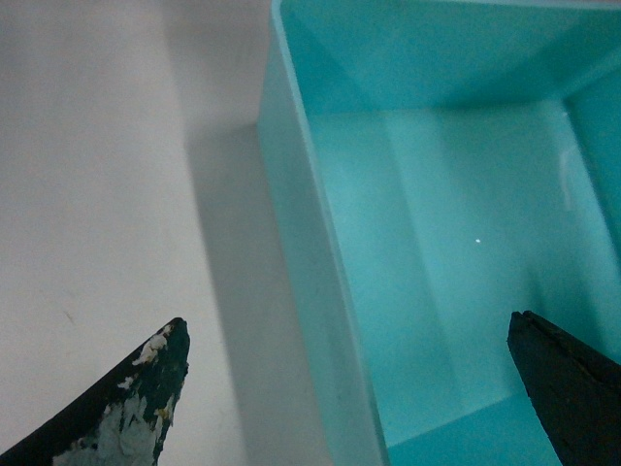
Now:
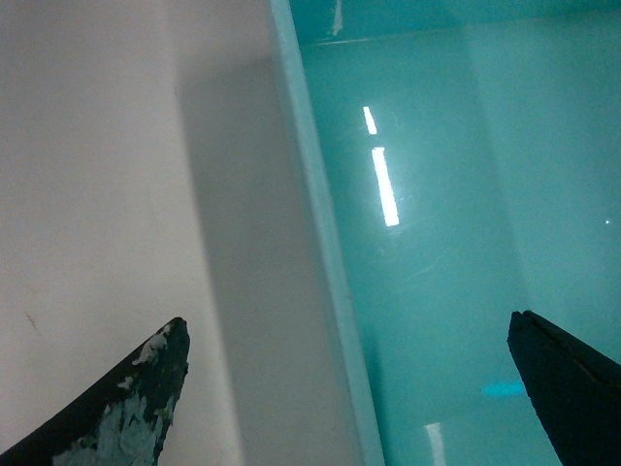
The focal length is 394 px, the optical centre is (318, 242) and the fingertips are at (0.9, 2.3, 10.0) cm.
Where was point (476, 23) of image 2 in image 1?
[391, 109]
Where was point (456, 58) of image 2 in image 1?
[378, 131]
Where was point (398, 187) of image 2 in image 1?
[345, 217]
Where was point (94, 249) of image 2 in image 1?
[121, 262]
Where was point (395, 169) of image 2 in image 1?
[343, 205]
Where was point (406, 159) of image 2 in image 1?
[348, 198]
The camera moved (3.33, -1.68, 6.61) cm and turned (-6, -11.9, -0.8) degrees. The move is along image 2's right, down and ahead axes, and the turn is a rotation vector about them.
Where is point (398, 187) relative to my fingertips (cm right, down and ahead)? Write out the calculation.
In image 1: (345, 217)
Lens distortion: small
Without the rotation = (345, 217) rotated by (6, 11.9, 0.8) degrees = (431, 174)
Disparity in x = 431 − 398 = 33 px
Pixels from centre = 431 − 318 = 113 px
Depth = (focal length × move right − pixels from centre × move ahead) / disparity = (394 × 3.33 − 113 × 6.61) / 33 = (1312.02 − 746.93) / 33 = 565.09 / 33 = 17.1 cm
Right of the camera = (x − centre x) × depth / focal length = (398 − 318) × 17.1 / 394 = 3.5 cm
Down from the camera = (y − centre y) × depth / focal length = (187 − 242) × 17.1 / 394 = -2.4 cm
From the fingertips = (right, down, depth) − fingertips = (3.5, -2.4, 17.1) − (0.9, 2.3, 10.0) = (2.6, -4.7, 7.1) cm
Would closing now pinch that exact spot? no
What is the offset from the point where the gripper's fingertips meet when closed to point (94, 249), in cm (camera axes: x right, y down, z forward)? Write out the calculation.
In image 1: (121, 262)
Lens distortion: small
Without the rotation = (121, 262) rotated by (6, 11.9, 0.8) degrees = (215, 219)
Disparity in x = 215 − 94 = 121 px
Pixels from centre = 215 − 318 = -103 px
Depth = (focal length × move right − pixels from centre × move ahead) / disparity = (394 × 3.33 − (-103) × 6.61) / 121 = (1312.02 − (-680.83)) / 121 = 1992.85 / 121 = 16.5 cm
Right of the camera = (x − centre x) × depth / focal length = (94 − 318) × 16.5 / 394 = -9.4 cm
Down from the camera = (y − centre y) × depth / focal length = (249 − 242) × 16.5 / 394 = 0.3 cm
From the fingertips = (right, down, depth) − fingertips = (-9.4, 0.3, 16.5) − (0.9, 2.3, 10.0) = (-10.3, -2.0, 6.5) cm
Would closing now pinch that exact spot? no
